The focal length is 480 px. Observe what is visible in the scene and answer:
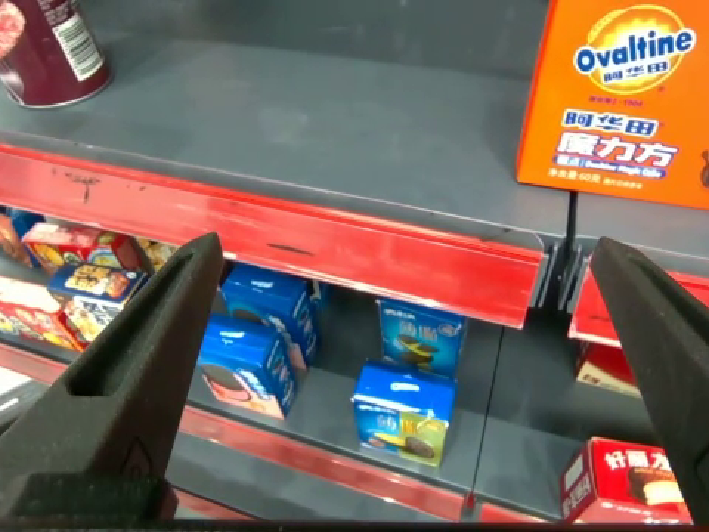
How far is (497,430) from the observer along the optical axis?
1.818 feet

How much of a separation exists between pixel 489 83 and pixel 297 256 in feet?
0.545

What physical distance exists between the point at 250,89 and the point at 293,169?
0.097 m

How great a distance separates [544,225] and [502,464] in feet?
1.301

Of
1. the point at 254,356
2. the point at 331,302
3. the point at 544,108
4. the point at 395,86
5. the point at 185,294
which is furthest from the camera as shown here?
the point at 331,302

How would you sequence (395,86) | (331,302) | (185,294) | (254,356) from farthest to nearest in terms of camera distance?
(331,302) > (254,356) > (395,86) > (185,294)

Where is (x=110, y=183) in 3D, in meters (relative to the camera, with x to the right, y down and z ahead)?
(-0.143, -0.048, 0.291)

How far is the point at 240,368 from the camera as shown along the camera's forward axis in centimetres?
51.7

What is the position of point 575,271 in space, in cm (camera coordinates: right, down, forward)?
(10.0, 0.2, 21.7)

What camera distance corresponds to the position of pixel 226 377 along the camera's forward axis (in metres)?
0.546

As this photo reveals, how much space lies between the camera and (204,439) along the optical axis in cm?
70.3

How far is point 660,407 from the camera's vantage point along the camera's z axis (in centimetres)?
9.2

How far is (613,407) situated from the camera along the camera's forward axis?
1.819ft

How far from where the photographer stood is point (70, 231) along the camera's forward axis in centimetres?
68.8

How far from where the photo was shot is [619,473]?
16.20 inches

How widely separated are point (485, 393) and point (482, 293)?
38.7cm

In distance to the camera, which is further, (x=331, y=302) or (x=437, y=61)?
(x=331, y=302)

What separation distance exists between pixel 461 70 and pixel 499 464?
16.47 inches

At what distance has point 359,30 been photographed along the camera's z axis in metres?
0.372

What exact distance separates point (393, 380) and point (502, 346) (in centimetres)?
20.9

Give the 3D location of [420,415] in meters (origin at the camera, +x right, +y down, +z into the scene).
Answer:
(0.062, 0.141, 0.454)

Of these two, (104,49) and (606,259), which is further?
(104,49)

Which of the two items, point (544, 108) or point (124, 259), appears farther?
point (124, 259)
